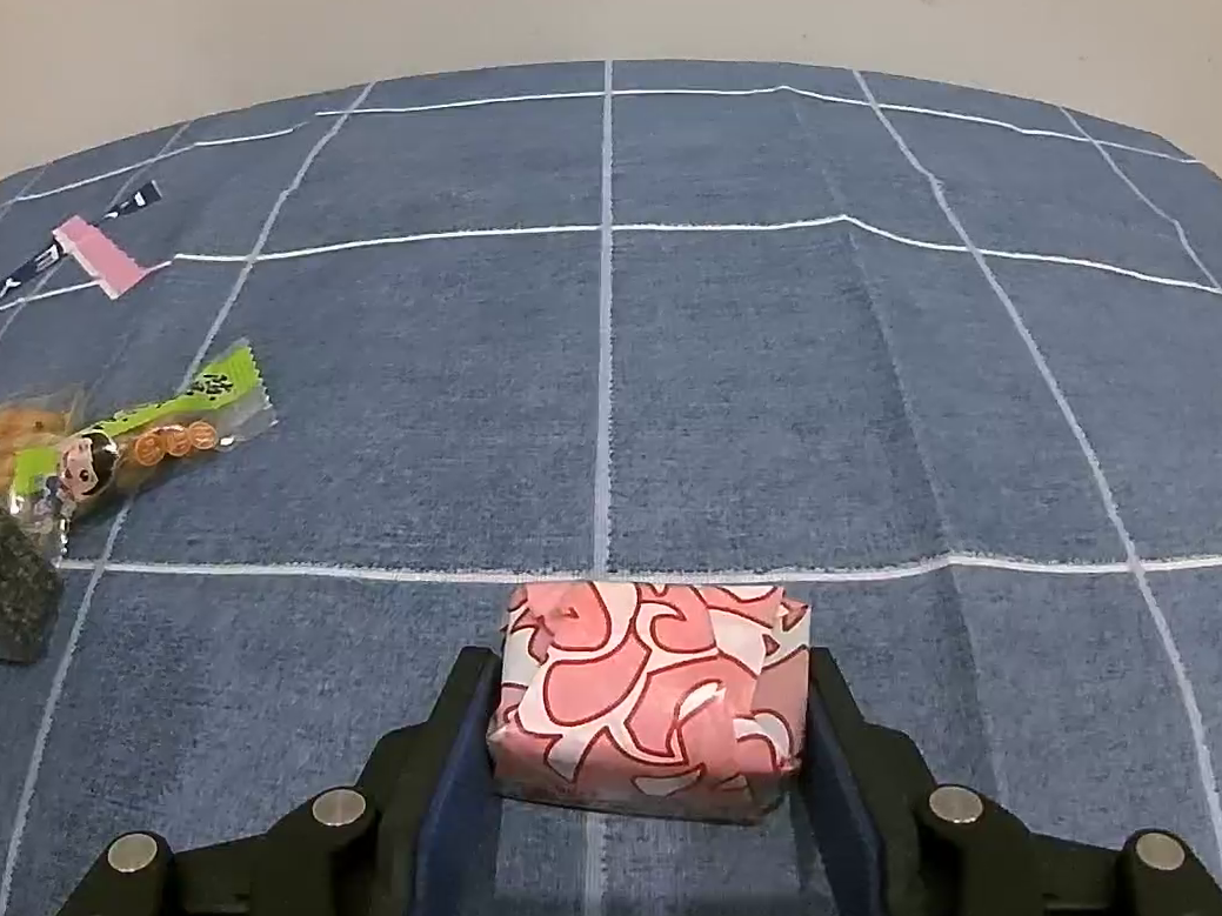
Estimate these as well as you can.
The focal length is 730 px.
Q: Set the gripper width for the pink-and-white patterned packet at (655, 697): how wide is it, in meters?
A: 0.047 meters, roughly.
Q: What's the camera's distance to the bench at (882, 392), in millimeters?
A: 174 millimeters, roughly.
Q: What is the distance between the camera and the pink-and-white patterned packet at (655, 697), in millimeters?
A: Roughly 103 millimeters from the viewpoint.
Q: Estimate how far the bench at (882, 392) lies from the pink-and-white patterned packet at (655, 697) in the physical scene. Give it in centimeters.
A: It's about 10.7 centimeters.
